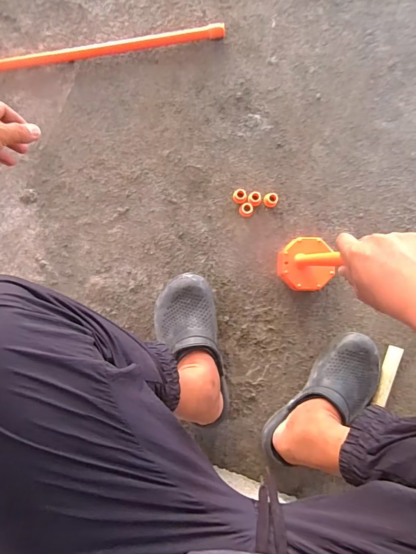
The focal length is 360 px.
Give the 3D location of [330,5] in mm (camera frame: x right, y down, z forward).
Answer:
(246, -543, 720)

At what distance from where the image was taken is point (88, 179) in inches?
28.93

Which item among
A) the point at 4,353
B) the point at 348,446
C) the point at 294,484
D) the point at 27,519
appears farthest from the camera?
the point at 294,484

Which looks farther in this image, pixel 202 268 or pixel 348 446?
pixel 202 268

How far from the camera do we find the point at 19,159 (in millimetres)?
739

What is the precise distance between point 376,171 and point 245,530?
25.63 inches

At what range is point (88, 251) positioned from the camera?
0.733m

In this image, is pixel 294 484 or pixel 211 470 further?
pixel 294 484

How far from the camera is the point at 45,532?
0.956 feet

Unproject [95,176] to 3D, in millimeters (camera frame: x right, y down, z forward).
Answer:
(-230, -206, 734)

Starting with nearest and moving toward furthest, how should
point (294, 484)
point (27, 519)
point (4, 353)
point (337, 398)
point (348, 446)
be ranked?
point (4, 353) < point (27, 519) < point (348, 446) < point (337, 398) < point (294, 484)

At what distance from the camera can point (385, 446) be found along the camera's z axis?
46.3 centimetres

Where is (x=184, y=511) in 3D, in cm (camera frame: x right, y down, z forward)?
(-2.3, 22.8, 34.8)

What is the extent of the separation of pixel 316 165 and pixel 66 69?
0.546 m

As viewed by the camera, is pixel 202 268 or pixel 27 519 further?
pixel 202 268

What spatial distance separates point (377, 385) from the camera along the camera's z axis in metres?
0.687

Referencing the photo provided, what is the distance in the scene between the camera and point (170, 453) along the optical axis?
361mm

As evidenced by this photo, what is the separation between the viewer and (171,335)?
666 mm

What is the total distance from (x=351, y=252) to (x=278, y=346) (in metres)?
0.366

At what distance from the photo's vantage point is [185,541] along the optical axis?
1.120 ft

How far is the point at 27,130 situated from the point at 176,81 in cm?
39.9

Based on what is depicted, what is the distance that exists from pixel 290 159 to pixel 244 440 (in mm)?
570

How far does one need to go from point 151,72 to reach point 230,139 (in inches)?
8.52
